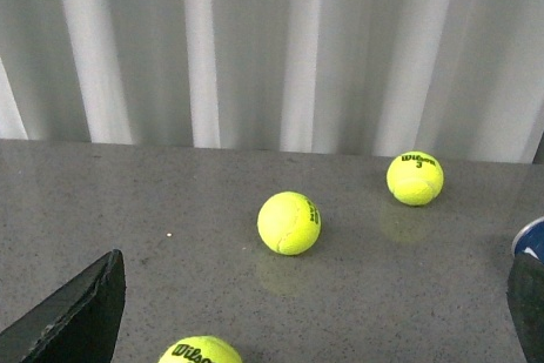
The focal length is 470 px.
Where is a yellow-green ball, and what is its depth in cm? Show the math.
Position in the image: (289, 221)
Edges: (267, 201), (311, 245)
Size in the image = sqrt((311 - 267)^2 + (245 - 201)^2) = 62 px
Physical size ≈ 6.5 cm
Depth = focal length * physical size / size in the image = 470 * 6.5 / 62 = 49.3 cm
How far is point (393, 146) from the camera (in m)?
0.714
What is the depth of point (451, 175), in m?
0.681
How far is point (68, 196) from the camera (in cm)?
58.2
